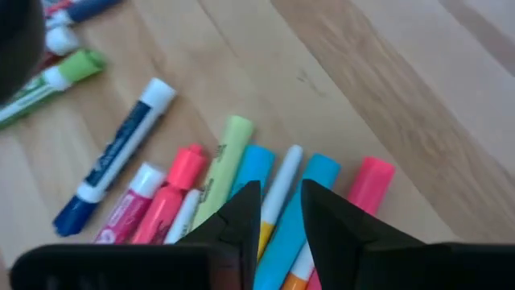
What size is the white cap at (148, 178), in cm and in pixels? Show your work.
Real span ≈ 2.0 cm
Edge pixels: (138, 194), (156, 167)
Apparent span = √((156 − 138)² + (194 − 167)²) = 32 px
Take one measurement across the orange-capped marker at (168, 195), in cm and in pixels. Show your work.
Real span ≈ 1.7 cm
Edge pixels: (158, 190), (181, 202)
Apparent span = √((181 − 158)² + (202 − 190)²) = 26 px
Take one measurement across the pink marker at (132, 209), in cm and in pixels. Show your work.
Real span ≈ 1.7 cm
Edge pixels: (119, 201), (142, 216)
Apparent span = √((142 − 119)² + (216 − 201)²) = 27 px
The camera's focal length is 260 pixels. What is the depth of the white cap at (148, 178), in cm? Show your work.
Depth = focal length × real span / apparent span = 260 × 2.0 / 32 = 16.2 cm
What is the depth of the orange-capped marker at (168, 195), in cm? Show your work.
Depth = focal length × real span / apparent span = 260 × 1.7 / 26 = 17.0 cm
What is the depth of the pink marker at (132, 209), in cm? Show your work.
Depth = focal length × real span / apparent span = 260 × 1.7 / 27 = 16.4 cm
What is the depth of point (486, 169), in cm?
15.4
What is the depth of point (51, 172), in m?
0.19
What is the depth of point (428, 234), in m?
0.15
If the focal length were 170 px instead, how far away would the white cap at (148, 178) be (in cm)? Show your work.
Depth = focal length × real span / apparent span = 170 × 2.0 / 32 = 10.6 cm
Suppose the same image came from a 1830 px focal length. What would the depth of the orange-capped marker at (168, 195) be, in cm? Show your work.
Depth = focal length × real span / apparent span = 1830 × 1.7 / 26 = 119.7 cm
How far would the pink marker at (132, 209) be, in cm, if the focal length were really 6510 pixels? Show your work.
Depth = focal length × real span / apparent span = 6510 × 1.7 / 27 = 409.9 cm
